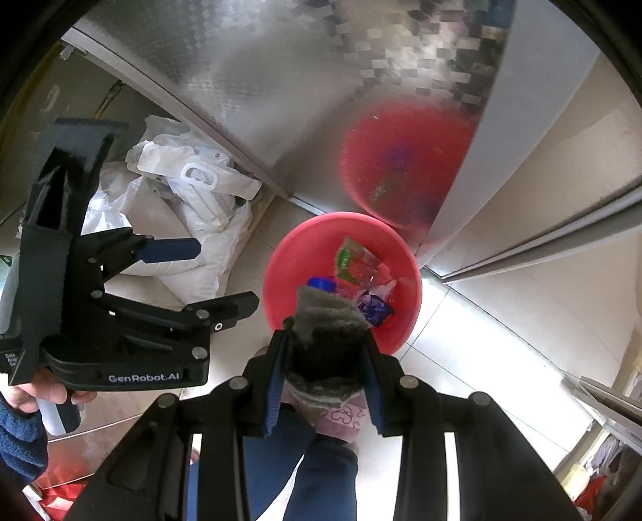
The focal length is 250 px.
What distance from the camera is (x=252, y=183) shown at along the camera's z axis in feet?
1.355

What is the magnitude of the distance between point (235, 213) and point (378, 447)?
2.171ft

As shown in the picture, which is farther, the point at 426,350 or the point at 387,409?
the point at 426,350

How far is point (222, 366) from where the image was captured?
2.003 feet

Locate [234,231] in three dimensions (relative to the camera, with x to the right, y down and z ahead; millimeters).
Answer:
(-178, -75, 473)

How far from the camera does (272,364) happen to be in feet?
0.280

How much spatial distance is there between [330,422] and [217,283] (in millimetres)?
383

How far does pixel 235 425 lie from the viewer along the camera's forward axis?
5.3 cm

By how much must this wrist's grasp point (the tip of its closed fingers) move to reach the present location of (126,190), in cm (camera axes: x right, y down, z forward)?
(-30.8, -16.0, 14.6)

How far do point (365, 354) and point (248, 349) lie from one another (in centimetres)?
56.5

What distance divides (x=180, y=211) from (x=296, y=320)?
0.409 metres

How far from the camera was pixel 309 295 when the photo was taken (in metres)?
0.114

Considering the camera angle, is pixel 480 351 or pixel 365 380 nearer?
pixel 365 380

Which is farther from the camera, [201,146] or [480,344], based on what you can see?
[480,344]

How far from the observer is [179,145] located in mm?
296

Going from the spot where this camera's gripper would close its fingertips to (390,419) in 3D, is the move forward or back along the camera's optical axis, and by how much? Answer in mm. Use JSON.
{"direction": "back", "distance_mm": 70}

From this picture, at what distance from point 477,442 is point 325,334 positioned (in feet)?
0.248

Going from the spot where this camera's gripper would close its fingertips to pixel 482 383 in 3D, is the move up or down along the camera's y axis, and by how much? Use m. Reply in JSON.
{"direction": "down", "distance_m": 0.260}

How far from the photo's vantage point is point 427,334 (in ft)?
1.664

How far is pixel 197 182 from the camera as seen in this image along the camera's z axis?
1.158 feet

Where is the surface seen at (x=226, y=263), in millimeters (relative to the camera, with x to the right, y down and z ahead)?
(-199, -10, 479)

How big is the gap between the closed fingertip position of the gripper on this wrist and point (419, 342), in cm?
46.7

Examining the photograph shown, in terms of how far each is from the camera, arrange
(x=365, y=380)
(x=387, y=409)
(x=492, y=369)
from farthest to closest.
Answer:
(x=492, y=369), (x=365, y=380), (x=387, y=409)

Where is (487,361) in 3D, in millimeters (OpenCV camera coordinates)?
(417, 235, 464)

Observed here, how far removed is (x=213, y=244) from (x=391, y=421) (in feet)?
1.550

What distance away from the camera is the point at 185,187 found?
34.8 centimetres

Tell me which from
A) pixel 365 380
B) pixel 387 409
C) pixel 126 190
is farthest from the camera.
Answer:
pixel 126 190
